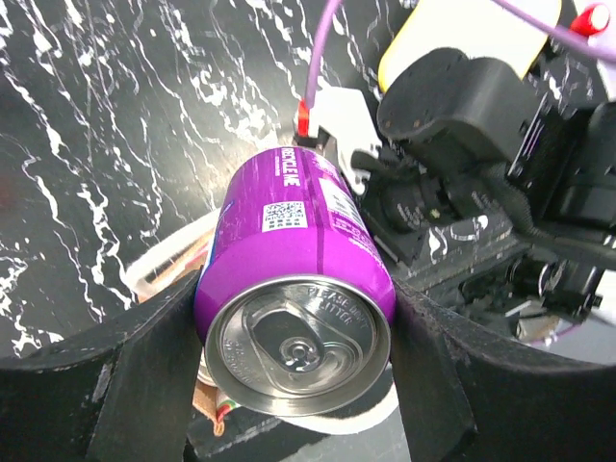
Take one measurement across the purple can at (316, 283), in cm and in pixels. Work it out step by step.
Actual size ≈ 5.9 cm
Edge pixels: (203, 272), (394, 292)
Size in the image = √((394 − 203)² + (292 − 272)²) = 192 px
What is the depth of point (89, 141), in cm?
43.4
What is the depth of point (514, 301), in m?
0.54
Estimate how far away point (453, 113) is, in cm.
17.7
